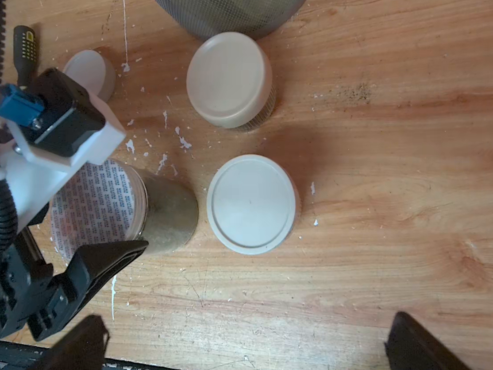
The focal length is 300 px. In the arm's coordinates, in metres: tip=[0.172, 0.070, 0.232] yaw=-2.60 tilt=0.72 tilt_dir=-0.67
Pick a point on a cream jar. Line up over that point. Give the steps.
Cream jar: at (249, 205)
Going straight down, the gripper lands at: (313, 259)
Error right in the picture ≈ -0.045 m
Error up in the picture ≈ 0.047 m
Picture right, in the arm's axes = (cos(yaw), sin(yaw)) = (cos(-2.60), sin(-2.60)) = (-0.857, -0.516)
Picture up, in the arm's axes = (-sin(yaw), cos(yaw)) = (0.516, -0.857)
Move = error right · picture right + error up · picture up = -0.045 · (-0.857, -0.516) + 0.047 · (0.516, -0.857) = (0.063, -0.017) m
Target = tip + move = (0.172, 0.070) + (0.063, -0.017) = (0.235, 0.053) m
Length of the move = √(0.063² + (-0.017)²) = 0.065 m
Lined up to begin with (within 0.02 m)? 0.065 ≥ 0.02, so no
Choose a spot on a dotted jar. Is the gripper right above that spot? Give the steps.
Dotted jar: at (98, 205)
Going straight down, the gripper lands at: (313, 259)
Error right in the picture ≈ -0.156 m
Error up in the picture ≈ 0.044 m
Picture right, in the arm's axes = (cos(yaw), sin(yaw)) = (cos(-2.60), sin(-2.60)) = (-0.857, -0.516)
Picture up, in the arm's axes = (-sin(yaw), cos(yaw)) = (0.516, -0.857)
Move = error right · picture right + error up · picture up = -0.156 · (-0.857, -0.516) + 0.044 · (0.516, -0.857) = (0.156, 0.043) m
Target = tip + move = (0.172, 0.070) + (0.156, 0.043) = (0.328, 0.113) m
Length of the move = √(0.156² + 0.043²) = 0.162 m
Lined up (within 0.02 m)? 0.162 ≥ 0.02, so no
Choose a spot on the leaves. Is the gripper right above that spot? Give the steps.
Leaves: at (171, 213)
Going straight down, the gripper lands at: (313, 259)
Error right in the picture ≈ -0.123 m
Error up in the picture ≈ 0.040 m
Picture right, in the arm's axes = (cos(yaw), sin(yaw)) = (cos(-2.60), sin(-2.60)) = (-0.857, -0.516)
Picture up, in the arm's axes = (-sin(yaw), cos(yaw)) = (0.516, -0.857)
Move = error right · picture right + error up · picture up = -0.123 · (-0.857, -0.516) + 0.040 · (0.516, -0.857) = (0.126, 0.029) m
Target = tip + move = (0.172, 0.070) + (0.126, 0.029) = (0.298, 0.099) m
Length of the move = √(0.126² + 0.029²) = 0.129 m
Lined up (within 0.02 m)? 0.129 ≥ 0.02, so no
